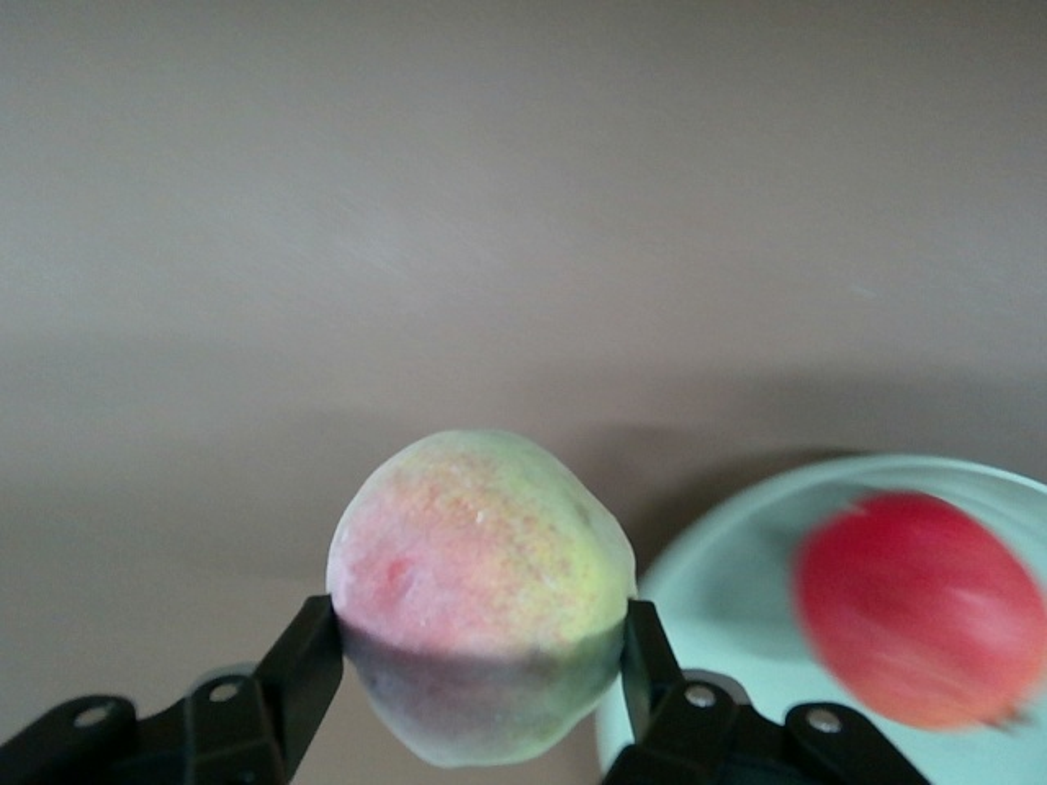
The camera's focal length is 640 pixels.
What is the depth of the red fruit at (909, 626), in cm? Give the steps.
Physical size ≈ 6.8 cm
Edge pixels: (848, 687), (997, 539)
Size in the image = √((997 - 848)² + (687 - 539)²) = 210 px
Distance from the camera = focal length × physical size / size in the image = 640 × 6.8 / 210 = 20.7 cm
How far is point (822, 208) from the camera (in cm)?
25.6
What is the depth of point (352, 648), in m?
0.15
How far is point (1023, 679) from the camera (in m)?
0.19
